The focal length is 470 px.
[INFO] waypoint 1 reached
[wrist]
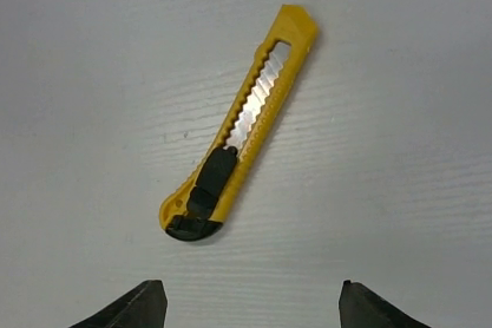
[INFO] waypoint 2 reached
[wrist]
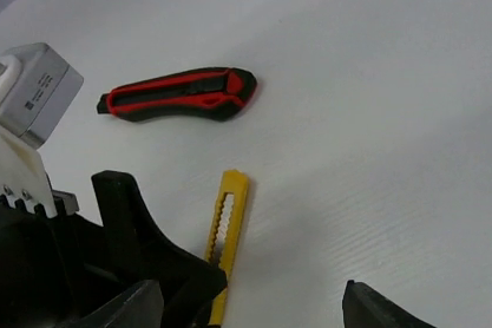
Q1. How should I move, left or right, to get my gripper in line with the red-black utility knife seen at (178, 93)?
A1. Left

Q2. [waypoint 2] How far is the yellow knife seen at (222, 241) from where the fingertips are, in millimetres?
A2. ~180 mm

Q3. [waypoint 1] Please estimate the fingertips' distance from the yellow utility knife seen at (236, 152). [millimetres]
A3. ~98 mm

